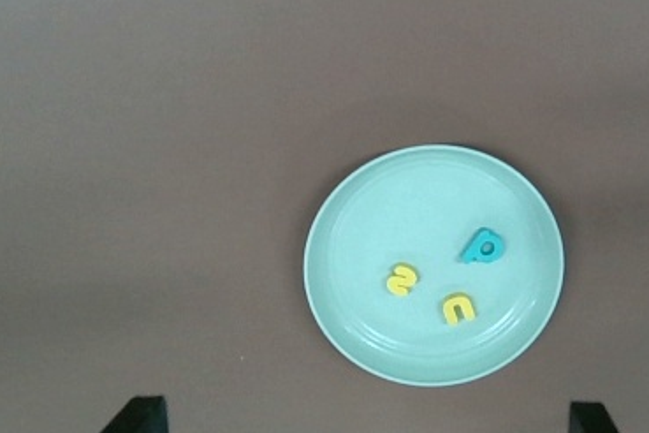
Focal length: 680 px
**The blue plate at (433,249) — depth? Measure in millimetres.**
Approximately 537mm.

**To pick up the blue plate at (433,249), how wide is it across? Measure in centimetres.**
Approximately 20cm.

